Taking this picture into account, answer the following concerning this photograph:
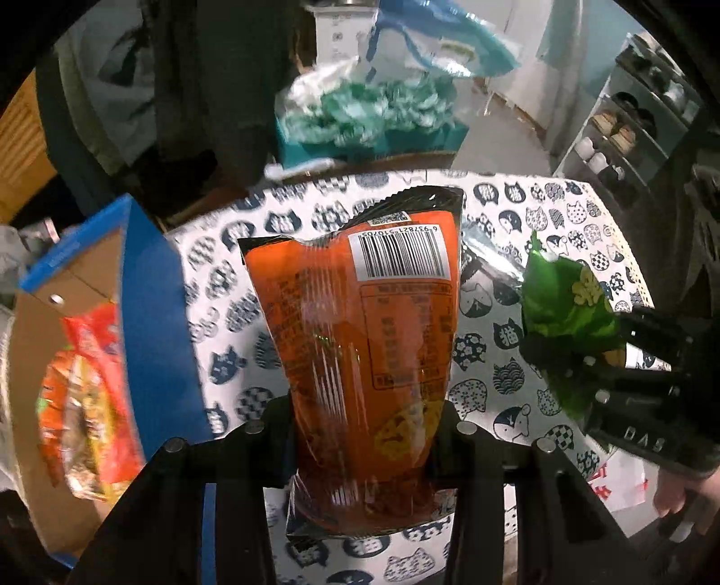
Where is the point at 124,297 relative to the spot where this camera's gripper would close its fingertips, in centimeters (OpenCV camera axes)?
(-15.1, -3.9, 0.1)

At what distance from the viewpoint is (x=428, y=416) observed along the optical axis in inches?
2.92

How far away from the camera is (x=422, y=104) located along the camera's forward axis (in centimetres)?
33.4

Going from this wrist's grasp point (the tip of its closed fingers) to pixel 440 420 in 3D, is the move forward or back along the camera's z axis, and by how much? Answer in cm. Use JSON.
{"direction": "back", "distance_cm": 5.0}

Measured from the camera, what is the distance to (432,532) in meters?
0.165

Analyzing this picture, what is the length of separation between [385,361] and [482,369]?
0.686 feet

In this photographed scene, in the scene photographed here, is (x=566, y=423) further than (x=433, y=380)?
Yes

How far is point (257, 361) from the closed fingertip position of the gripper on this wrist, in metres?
0.121

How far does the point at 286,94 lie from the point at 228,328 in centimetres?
42.5

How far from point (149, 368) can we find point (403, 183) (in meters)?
0.313

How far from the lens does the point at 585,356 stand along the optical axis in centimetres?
10.2

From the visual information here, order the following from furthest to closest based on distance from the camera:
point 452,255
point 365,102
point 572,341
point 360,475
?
point 365,102 → point 572,341 → point 452,255 → point 360,475

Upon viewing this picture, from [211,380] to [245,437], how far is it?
0.599 ft

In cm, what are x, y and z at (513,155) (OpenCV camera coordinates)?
(71.9, -68.1, 99.5)

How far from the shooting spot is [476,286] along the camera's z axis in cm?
28.0

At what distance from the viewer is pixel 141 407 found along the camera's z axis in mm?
113

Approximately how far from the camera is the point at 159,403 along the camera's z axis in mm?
135

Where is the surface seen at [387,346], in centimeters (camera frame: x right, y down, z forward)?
(0.8, 1.2, 7.5)

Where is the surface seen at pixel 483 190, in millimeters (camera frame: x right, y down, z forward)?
(164, -148, 314)

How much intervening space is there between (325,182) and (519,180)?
0.904 ft

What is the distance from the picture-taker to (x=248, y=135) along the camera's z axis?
0.312 m

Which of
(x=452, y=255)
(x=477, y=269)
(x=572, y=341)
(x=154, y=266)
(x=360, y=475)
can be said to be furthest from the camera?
(x=477, y=269)

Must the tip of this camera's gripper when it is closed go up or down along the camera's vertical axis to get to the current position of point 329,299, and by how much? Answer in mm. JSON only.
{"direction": "up", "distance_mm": 36}

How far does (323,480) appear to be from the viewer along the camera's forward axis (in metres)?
0.072

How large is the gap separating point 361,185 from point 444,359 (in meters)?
0.268

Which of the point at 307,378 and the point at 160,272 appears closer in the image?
the point at 307,378

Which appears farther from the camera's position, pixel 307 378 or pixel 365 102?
pixel 365 102
